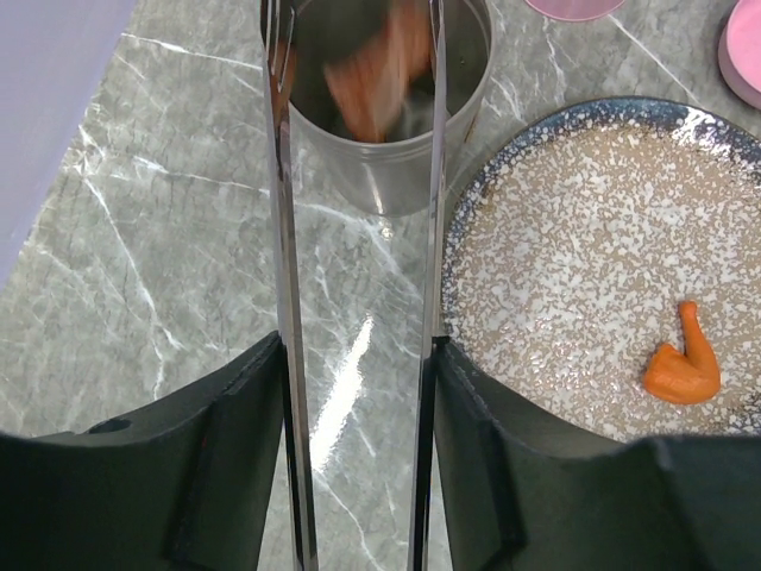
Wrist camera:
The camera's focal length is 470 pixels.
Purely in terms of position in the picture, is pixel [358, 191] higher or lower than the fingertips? higher
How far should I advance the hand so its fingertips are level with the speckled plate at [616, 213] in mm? 184 mm
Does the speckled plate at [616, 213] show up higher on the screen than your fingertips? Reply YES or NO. YES
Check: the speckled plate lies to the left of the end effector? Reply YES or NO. NO
